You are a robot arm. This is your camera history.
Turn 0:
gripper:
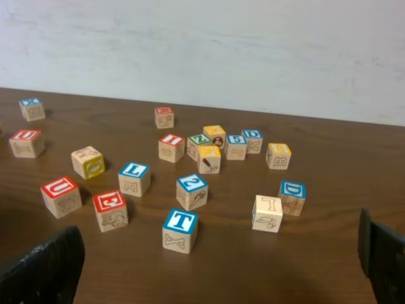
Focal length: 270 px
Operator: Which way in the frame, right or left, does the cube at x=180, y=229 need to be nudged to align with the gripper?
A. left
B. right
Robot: B
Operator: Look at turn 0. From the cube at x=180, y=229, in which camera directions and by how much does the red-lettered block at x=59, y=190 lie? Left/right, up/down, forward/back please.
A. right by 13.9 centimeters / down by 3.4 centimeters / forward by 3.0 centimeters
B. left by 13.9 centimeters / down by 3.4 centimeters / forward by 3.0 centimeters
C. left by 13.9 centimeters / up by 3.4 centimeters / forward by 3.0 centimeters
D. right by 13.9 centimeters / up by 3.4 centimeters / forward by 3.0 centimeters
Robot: C
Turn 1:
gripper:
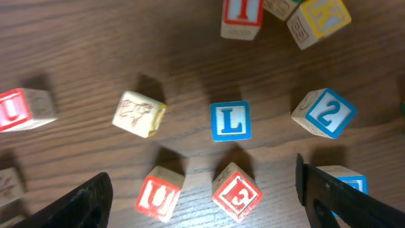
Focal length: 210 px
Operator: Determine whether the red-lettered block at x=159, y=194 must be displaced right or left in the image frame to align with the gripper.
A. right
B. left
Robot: A
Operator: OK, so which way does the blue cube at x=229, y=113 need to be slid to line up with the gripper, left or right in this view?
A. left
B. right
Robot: A
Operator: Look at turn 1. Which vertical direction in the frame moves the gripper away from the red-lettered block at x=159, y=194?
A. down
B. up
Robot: B
